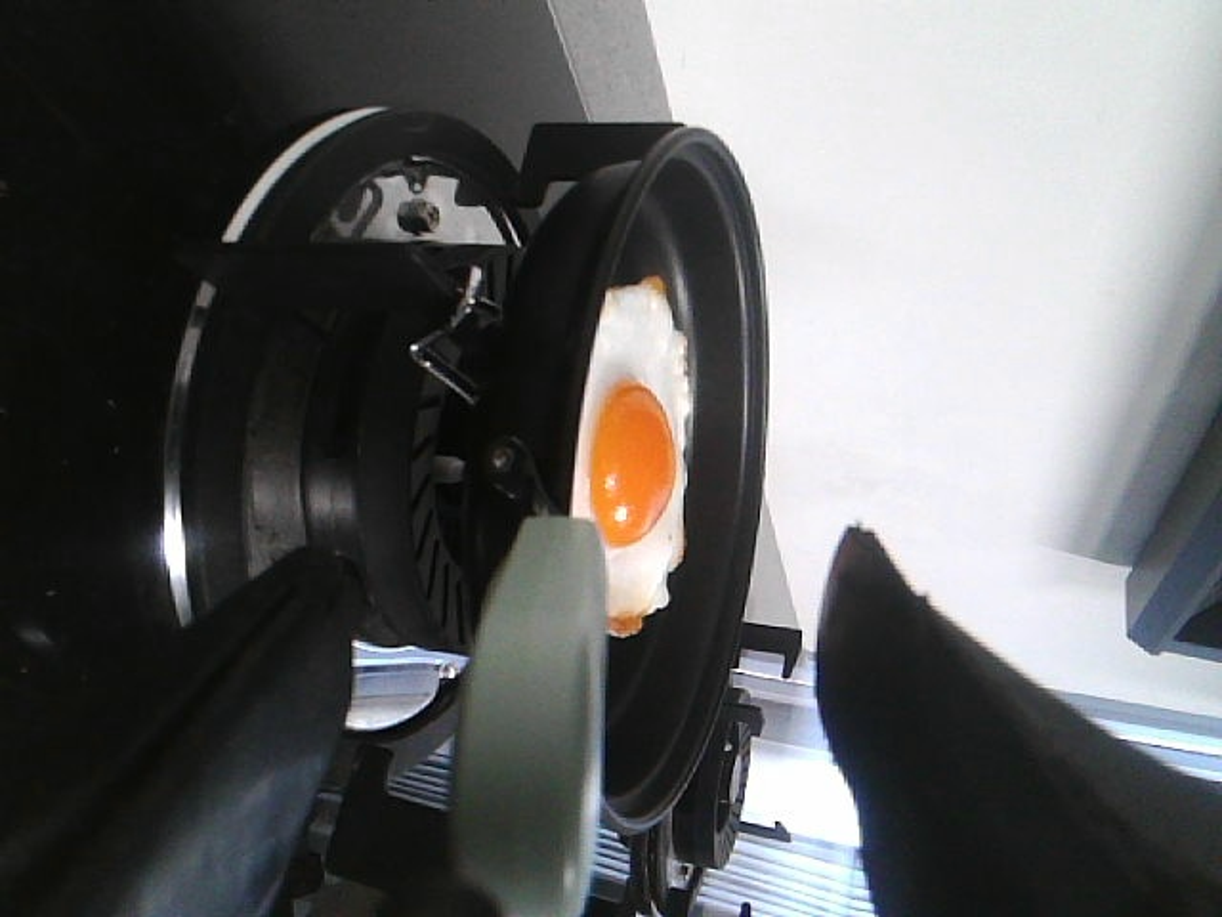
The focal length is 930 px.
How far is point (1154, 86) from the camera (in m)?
0.414
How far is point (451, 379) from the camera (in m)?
0.180
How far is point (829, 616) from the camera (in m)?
0.113
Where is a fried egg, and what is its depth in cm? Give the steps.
Location: (631, 469)
Edges: (621, 635), (640, 284)
Apparent size = √((640 - 621)² + (635 - 284)²) = 352 px
Physical size ≈ 9.0 cm
Depth = focal length × physical size / apparent size = 930 × 9.0 / 352 = 23.8 cm
